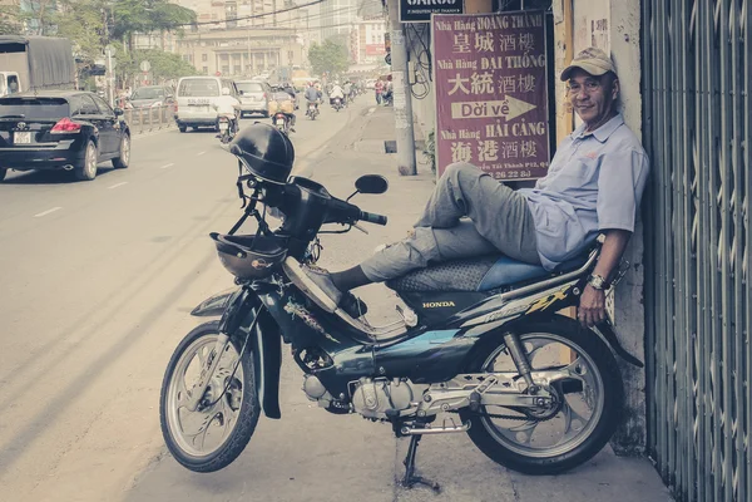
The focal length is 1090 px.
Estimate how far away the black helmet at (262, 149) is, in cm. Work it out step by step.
Opposite edges: (236, 134), (291, 172)
Physical span ≈ 27.5 cm
Span in pixels = √((291 − 236)² + (172 − 134)²) = 67 px
Depth = focal length × physical span ÷ span in pixels = 1090 × 27.5 ÷ 67 = 447.4 cm
